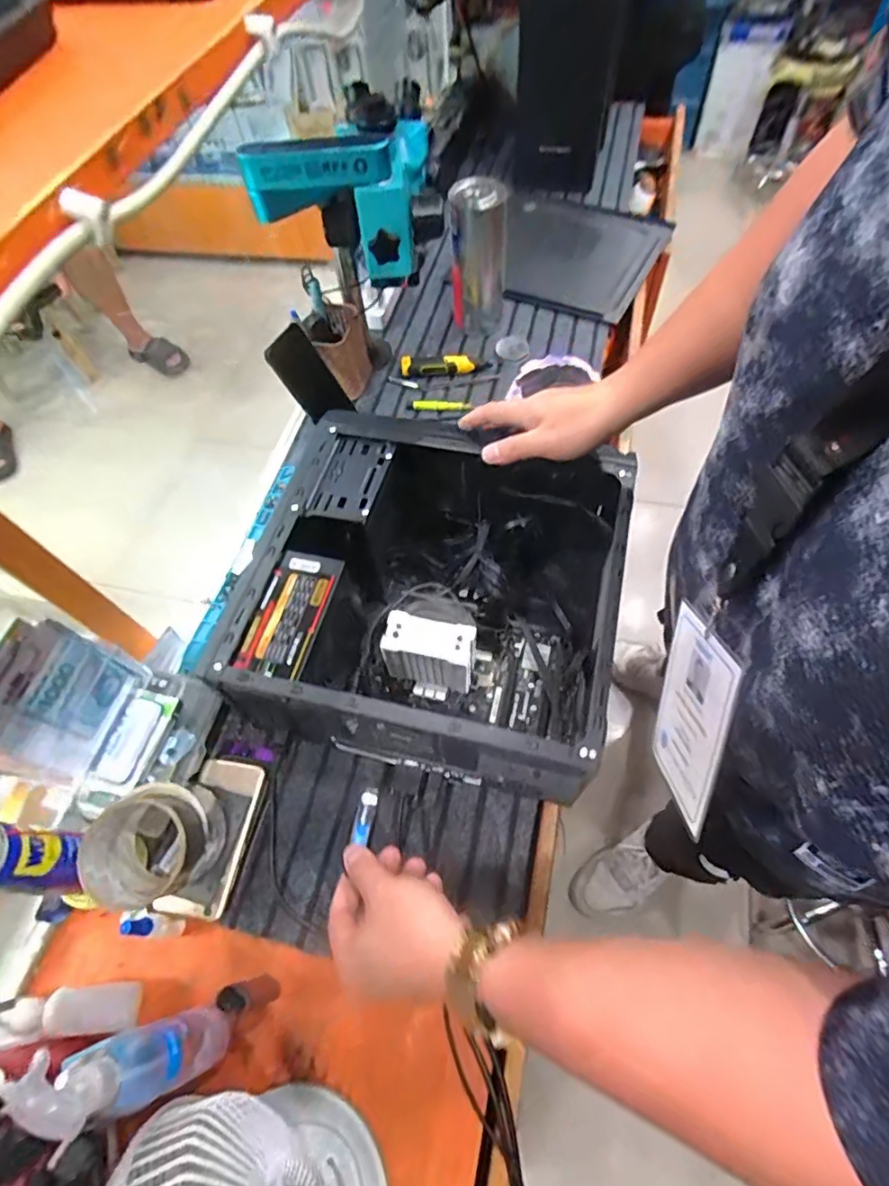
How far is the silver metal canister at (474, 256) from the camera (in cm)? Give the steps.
Opposite edges: (477, 176), (477, 334)
True span ≈ 24.7 cm
Apparent span = 334 - 176 = 158 px
Focal length ≈ 560 px
Depth = focal length · true span / apparent span = 560 · 24.7 / 158 = 87.5 cm
